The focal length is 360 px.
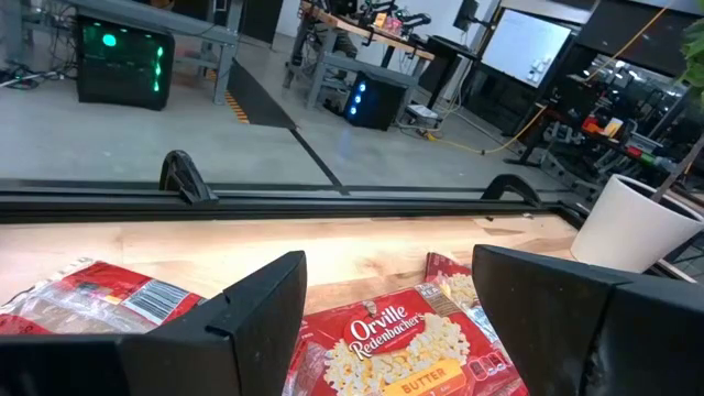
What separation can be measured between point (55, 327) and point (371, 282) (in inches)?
8.77

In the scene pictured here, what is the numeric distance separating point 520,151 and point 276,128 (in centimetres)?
288.6

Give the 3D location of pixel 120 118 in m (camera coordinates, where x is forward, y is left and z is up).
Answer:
(1.997, 1.325, 0.469)

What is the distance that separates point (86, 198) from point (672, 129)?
172.07 inches

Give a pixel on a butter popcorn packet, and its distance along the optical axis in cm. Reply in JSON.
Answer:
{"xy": [391, 341], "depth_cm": 26.1}

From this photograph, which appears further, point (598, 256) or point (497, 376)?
point (598, 256)

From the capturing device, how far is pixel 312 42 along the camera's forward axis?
314.6 centimetres

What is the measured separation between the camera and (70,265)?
0.757ft

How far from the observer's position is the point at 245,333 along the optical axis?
2.66 inches

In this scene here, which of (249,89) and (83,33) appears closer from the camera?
(83,33)

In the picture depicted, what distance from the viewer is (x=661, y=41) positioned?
9.998 feet

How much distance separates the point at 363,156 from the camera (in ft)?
8.587

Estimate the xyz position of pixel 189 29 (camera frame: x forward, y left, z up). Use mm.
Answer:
(2217, 1036, 1080)

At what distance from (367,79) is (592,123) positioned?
7.498 ft

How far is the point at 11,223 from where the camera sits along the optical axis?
247mm

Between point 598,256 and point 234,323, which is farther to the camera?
point 598,256

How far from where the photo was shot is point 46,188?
0.854ft

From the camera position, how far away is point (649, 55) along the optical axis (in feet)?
10.206
